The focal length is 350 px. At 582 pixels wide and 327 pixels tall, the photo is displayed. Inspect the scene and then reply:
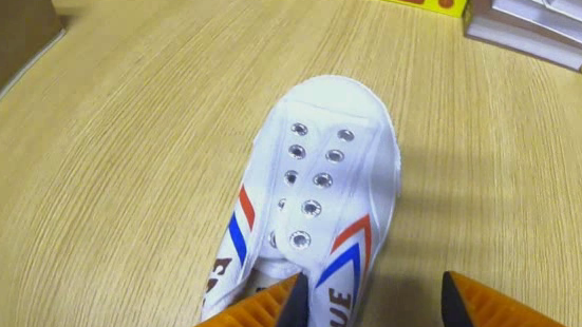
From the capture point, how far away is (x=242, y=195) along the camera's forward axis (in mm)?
166

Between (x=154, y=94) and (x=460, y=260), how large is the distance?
0.906ft

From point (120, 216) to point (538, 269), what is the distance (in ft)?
0.916

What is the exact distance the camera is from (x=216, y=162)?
0.238m

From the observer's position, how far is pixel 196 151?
24.5 cm

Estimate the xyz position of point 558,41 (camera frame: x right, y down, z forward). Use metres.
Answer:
(0.289, -0.156, 0.277)

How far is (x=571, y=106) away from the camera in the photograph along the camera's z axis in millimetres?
253

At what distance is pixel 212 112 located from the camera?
0.265m

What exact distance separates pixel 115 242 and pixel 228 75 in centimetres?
17.9

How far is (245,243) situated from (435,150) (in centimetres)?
15.7

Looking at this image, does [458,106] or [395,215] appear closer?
[395,215]

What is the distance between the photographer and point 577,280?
160 mm

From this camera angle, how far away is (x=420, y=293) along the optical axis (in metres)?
0.175

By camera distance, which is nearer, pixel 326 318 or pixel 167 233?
pixel 326 318

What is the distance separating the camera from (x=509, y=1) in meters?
0.277

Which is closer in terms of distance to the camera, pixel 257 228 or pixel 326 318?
pixel 326 318

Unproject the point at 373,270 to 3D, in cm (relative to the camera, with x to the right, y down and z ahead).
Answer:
(4.4, 7.1, 18.7)
